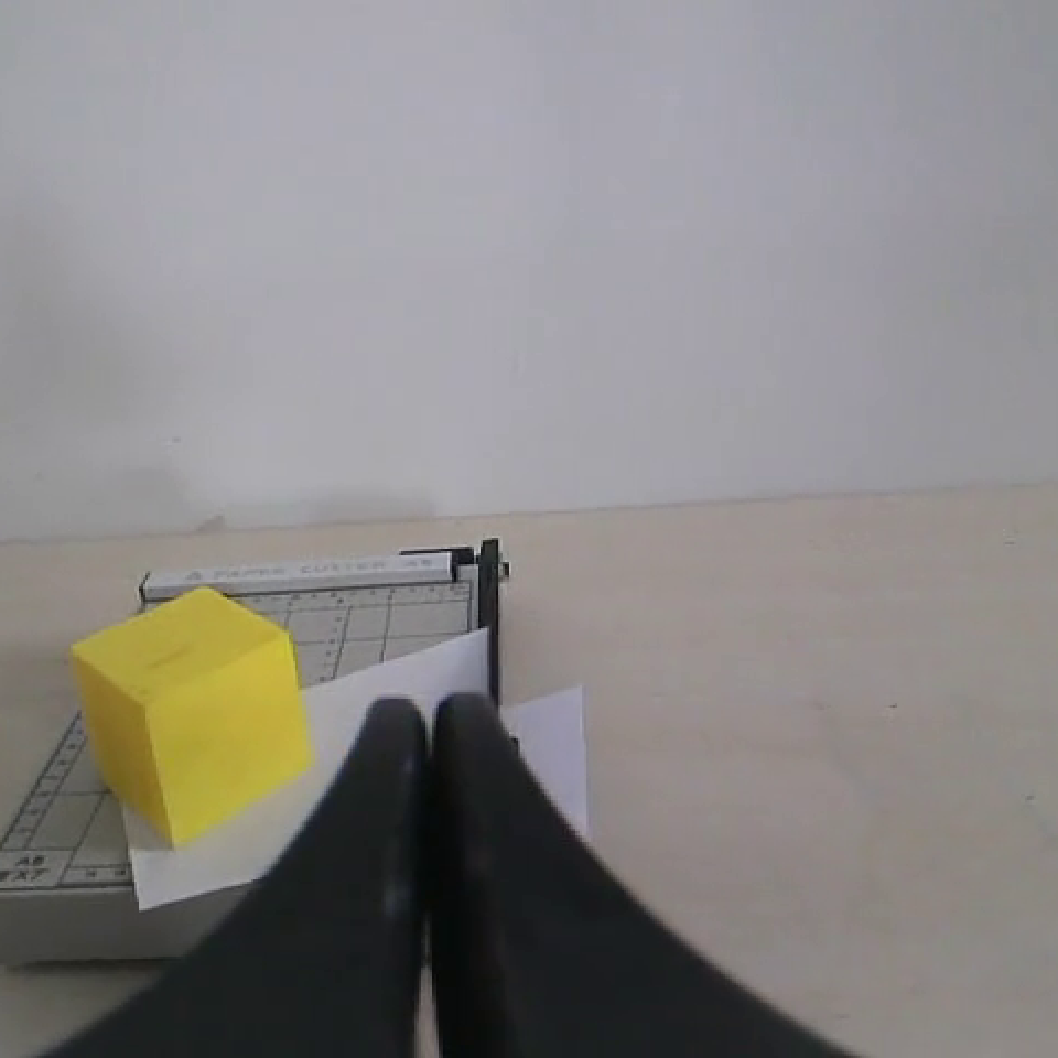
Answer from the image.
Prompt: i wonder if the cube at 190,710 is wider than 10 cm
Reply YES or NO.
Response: NO

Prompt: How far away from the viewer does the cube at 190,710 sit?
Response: 37.8 cm

